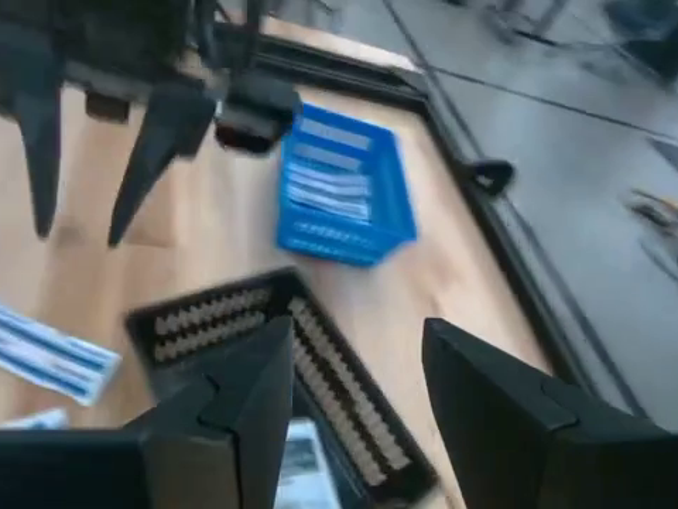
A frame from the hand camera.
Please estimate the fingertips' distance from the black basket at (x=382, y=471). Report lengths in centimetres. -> My estimate: 18.6 cm.
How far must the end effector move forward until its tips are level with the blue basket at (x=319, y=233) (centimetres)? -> It's 24.8 cm.
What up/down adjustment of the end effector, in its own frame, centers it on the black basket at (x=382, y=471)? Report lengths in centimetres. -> Go 15.1 cm down.
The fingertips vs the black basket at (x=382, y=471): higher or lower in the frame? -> The fingertips are higher in the frame.
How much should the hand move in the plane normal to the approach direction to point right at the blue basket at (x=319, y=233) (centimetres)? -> It's 0.8 cm to the left and 5.6 cm down in the gripper's frame.
